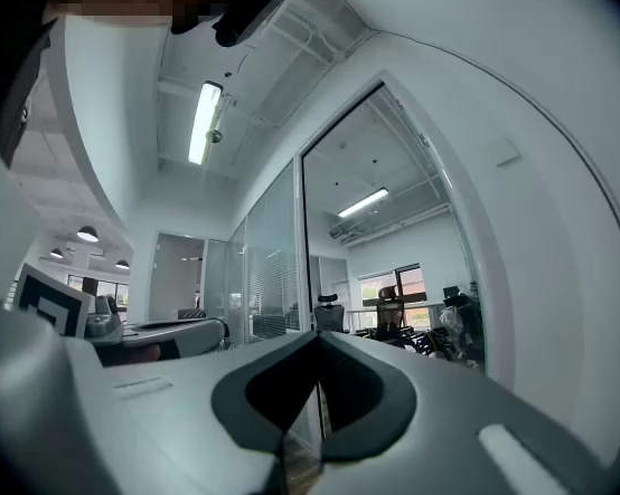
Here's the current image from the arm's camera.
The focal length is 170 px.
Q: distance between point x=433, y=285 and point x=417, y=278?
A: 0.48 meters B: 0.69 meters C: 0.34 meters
A

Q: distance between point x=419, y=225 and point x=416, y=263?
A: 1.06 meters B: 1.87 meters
A

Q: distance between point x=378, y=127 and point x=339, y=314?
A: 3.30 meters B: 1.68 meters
A

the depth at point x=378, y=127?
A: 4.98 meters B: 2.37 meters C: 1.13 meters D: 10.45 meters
B

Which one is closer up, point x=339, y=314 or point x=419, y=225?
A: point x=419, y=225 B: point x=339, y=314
B

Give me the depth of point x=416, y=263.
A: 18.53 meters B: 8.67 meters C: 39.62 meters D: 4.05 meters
D

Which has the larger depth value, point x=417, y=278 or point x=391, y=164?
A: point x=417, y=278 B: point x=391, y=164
A

